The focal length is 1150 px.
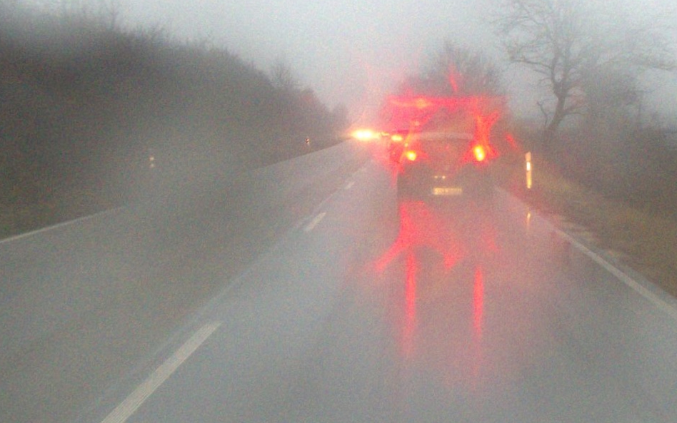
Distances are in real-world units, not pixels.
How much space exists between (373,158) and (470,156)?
28808 mm

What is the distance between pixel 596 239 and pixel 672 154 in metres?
12.9

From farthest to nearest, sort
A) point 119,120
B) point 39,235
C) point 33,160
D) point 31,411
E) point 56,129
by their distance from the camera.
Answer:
point 119,120 → point 56,129 → point 33,160 → point 39,235 → point 31,411

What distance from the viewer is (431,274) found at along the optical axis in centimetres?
1860

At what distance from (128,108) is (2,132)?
13.2 metres

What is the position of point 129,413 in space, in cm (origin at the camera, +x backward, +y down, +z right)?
(-666, 106, -115)

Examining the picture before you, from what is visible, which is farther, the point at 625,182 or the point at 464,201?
the point at 625,182

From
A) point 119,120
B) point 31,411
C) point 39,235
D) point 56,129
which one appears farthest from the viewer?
point 119,120

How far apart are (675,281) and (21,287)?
6503 mm

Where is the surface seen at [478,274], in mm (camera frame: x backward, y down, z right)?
(-18634, 976, 2268)

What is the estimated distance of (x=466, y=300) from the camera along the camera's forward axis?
61.1ft

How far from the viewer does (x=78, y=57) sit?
1465 inches

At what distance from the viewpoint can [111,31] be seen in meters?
39.7

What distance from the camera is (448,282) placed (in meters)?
18.6

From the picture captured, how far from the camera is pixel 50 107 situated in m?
33.5

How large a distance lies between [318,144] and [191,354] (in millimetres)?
71105

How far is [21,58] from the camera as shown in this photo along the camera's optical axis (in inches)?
1246

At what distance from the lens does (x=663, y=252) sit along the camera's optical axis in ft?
45.3

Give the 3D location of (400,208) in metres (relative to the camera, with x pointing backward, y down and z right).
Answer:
(-18.69, -0.04, 1.02)

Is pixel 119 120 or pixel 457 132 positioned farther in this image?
pixel 119 120

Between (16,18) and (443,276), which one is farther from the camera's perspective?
(16,18)

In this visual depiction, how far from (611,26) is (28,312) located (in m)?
43.3

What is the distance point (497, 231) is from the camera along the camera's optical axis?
725 inches
